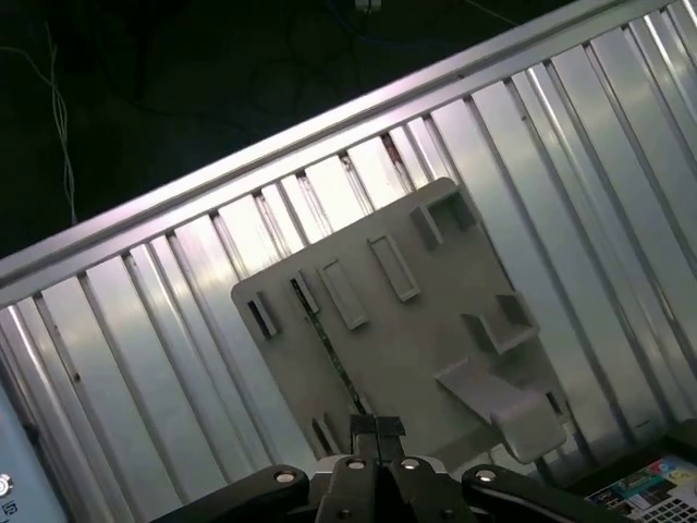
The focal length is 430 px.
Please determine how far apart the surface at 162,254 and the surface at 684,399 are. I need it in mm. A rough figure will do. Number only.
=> 459
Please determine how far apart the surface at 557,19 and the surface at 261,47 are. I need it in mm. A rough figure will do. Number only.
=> 984
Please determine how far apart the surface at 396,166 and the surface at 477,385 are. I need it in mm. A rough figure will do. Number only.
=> 191
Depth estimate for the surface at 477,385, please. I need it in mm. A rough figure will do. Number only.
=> 286
